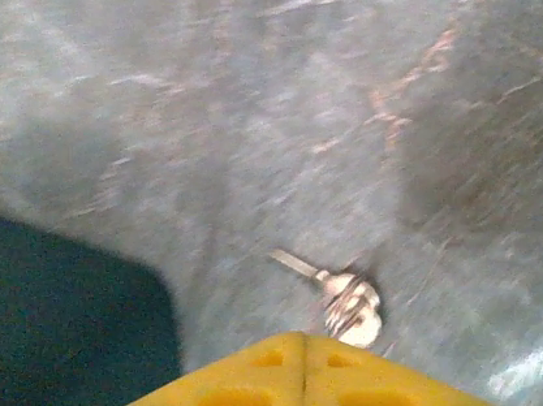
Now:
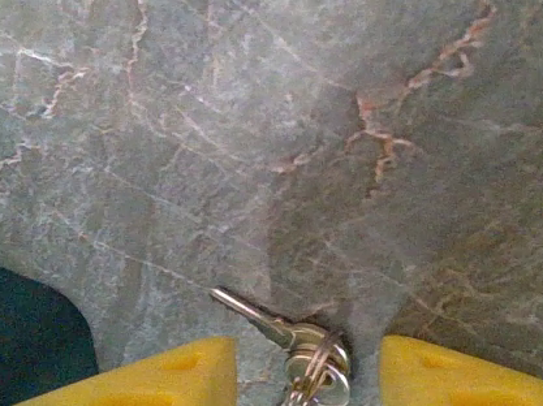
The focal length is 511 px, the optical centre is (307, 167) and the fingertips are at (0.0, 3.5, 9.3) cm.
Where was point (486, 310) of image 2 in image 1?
[477, 247]
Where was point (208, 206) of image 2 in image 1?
[266, 184]
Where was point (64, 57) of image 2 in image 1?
[167, 79]
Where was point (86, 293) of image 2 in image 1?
[175, 265]
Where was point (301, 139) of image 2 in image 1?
[333, 125]
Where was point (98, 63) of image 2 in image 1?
[191, 81]
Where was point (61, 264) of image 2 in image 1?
[156, 242]
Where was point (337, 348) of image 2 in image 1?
[367, 293]
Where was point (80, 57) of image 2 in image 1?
[178, 78]
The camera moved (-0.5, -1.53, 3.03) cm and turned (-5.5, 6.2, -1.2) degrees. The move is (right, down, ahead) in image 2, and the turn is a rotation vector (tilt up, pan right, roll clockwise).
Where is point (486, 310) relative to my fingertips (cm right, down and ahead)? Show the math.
Match in image 1: (477, 247)
Lens distortion: small
Without the rotation = (477, 247) rotated by (5.5, -6.2, 1.2) degrees = (415, 199)
Parallax in y = 199 − 310 = -111 px
Pixels from centre = 199 − 167 = 32 px
Depth = (focal length × move down − pixels from centre × move ahead) ÷ parallax = (511 × (-1.53) − 32 × 3.03) ÷ (-111) = (-781.83 − 96.96) ÷ (-111) = -878.79 ÷ (-111) = 7.9 cm
Right of the camera = (x − centre x) × depth ÷ focal length = (486 − 307) × 7.9 ÷ 511 = 2.8 cm
Down from the camera = (y − centre y) × depth ÷ focal length = (310 − 167) × 7.9 ÷ 511 = 2.2 cm
From the fingertips = (right, down, depth) − fingertips = (2.8, 2.2, 7.9) − (0.0, 3.5, 9.3) = (2.8, -1.3, -1.4) cm
Would the fingertips close on that exact spot? maybe
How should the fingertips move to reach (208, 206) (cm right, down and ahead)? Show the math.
Match in image 1: (266, 184)
Lens distortion: small
Without the rotation = (266, 184) rotated by (5.5, -6.2, 1.2) degrees = (210, 133)
Parallax in y = 133 − 206 = -73 px
Pixels from centre = 133 − 167 = -34 px
Depth = (focal length × move down − pixels from centre × move ahead) ÷ parallax = (511 × (-1.53) − (-34) × 3.03) ÷ (-73) = (-781.83 − (-103.02)) ÷ (-73) = -678.81 ÷ (-73) = 9.3 cm
Right of the camera = (x − centre x) × depth ÷ focal length = (208 − 307) × 9.3 ÷ 511 = -1.8 cm
Down from the camera = (y − centre y) × depth ÷ focal length = (206 − 167) × 9.3 ÷ 511 = 0.7 cm
From the fingertips = (right, down, depth) − fingertips = (-1.8, 0.7, 9.3) − (0.0, 3.5, 9.3) = (-1.8, -2.8, 0.0) cm
Would the fingertips close on that exact spot? no
